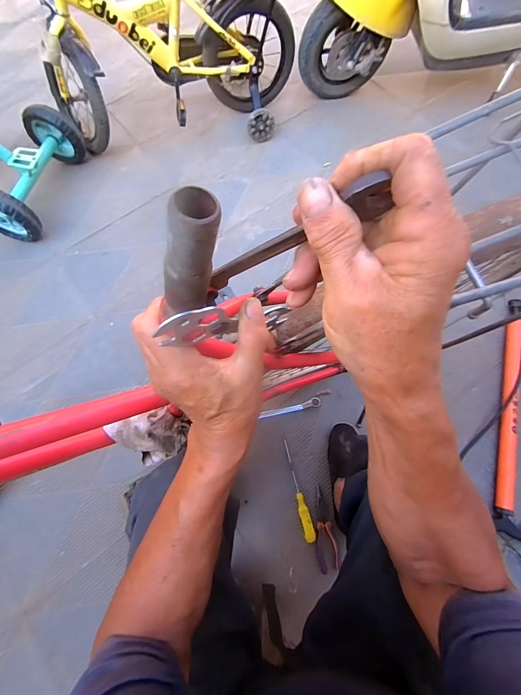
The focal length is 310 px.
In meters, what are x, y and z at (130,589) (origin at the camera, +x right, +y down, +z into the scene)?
(-0.114, 0.212, 0.269)

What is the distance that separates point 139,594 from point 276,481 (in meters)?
0.564

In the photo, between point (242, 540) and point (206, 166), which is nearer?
point (242, 540)

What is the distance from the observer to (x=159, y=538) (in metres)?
0.273

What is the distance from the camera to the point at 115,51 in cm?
135.4

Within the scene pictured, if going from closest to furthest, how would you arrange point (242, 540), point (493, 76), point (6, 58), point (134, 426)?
point (134, 426) → point (242, 540) → point (493, 76) → point (6, 58)

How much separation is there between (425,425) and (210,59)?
1.392m

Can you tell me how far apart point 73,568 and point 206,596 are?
0.680m

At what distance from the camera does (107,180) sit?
1.182 m

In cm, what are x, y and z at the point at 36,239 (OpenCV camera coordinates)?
(-77.9, -37.5, 107.2)

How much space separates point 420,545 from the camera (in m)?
0.241

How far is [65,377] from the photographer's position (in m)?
0.944

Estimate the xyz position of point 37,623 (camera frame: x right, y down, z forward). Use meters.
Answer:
(-0.507, 0.627, 0.702)

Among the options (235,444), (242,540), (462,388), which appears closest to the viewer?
(235,444)

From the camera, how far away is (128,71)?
136.6 centimetres

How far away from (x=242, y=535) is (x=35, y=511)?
54.2cm

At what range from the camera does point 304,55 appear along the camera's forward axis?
3.617ft

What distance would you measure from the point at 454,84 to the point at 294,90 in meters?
0.623

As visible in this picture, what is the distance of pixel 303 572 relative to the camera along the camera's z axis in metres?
0.714

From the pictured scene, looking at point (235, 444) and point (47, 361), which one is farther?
point (47, 361)

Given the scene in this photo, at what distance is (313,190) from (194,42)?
130.7cm

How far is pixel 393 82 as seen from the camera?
1233mm

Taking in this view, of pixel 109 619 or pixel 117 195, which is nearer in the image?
pixel 109 619
